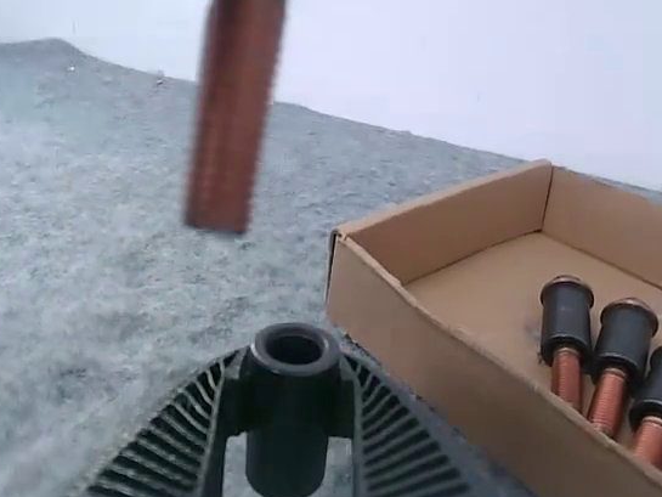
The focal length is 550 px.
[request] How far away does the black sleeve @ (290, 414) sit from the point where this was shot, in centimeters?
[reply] Maybe 11.4cm.
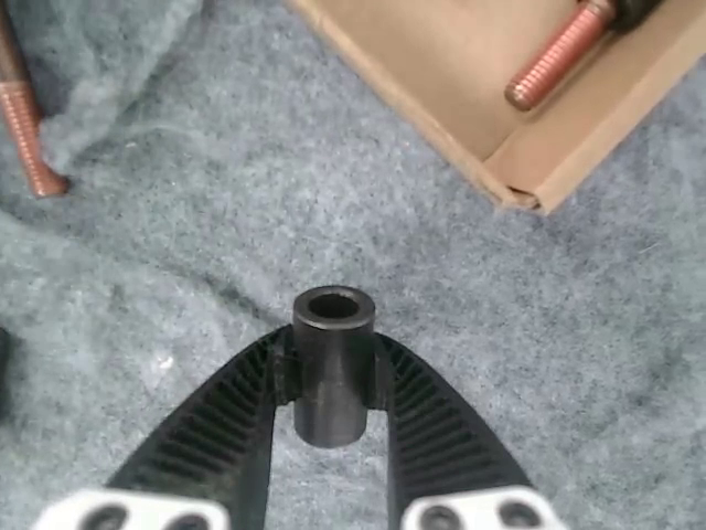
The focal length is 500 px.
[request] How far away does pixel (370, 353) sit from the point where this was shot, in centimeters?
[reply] Maybe 11.7cm.
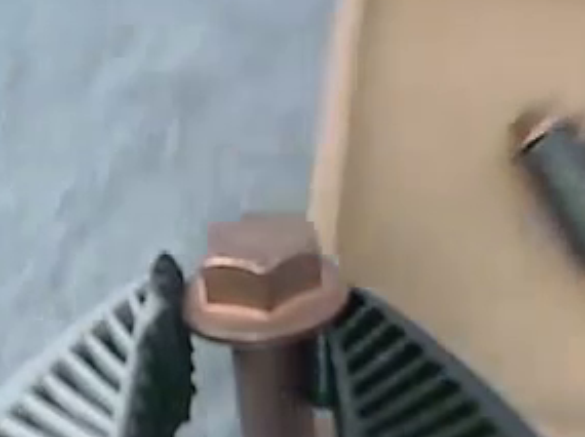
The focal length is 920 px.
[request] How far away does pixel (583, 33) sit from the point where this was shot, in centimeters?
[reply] Maybe 27.6cm.
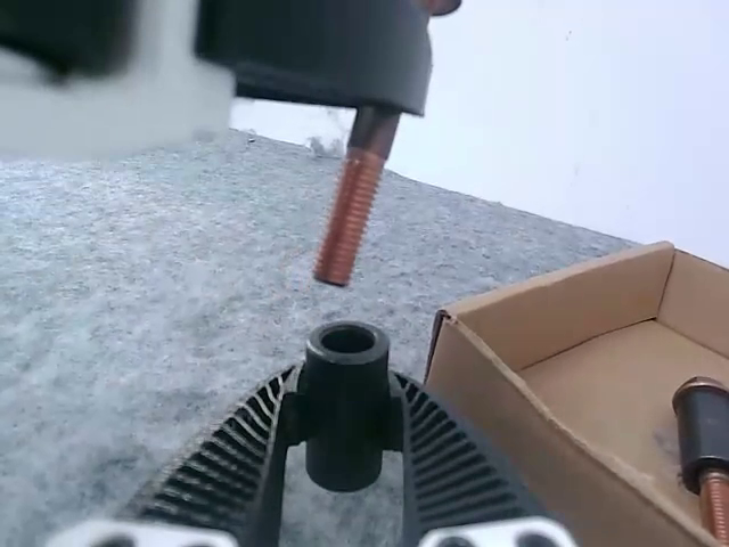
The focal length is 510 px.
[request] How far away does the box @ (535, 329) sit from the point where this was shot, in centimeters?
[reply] Maybe 20.0cm.
